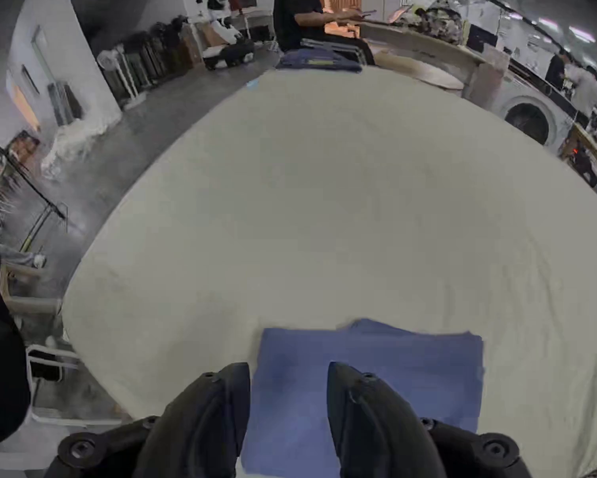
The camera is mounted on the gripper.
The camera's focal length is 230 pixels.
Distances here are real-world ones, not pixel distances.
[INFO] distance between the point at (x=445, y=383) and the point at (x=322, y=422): 141 millimeters
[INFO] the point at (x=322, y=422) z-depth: 166 millimeters
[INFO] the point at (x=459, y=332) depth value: 210 millimeters
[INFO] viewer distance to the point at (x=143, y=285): 242 millimeters
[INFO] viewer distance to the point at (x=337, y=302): 231 millimeters
